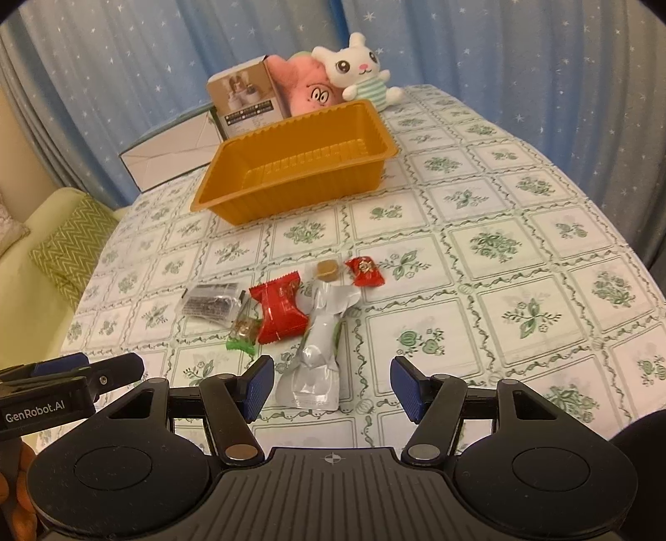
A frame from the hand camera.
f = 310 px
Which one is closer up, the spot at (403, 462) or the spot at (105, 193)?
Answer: the spot at (403, 462)
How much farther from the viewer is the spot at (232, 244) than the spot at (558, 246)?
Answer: 5.6 inches
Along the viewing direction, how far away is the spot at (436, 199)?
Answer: 13.7 inches
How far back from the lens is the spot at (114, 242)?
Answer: 20.6 inches
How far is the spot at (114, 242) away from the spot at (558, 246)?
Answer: 28.9 inches
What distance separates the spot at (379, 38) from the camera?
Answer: 23.1 inches
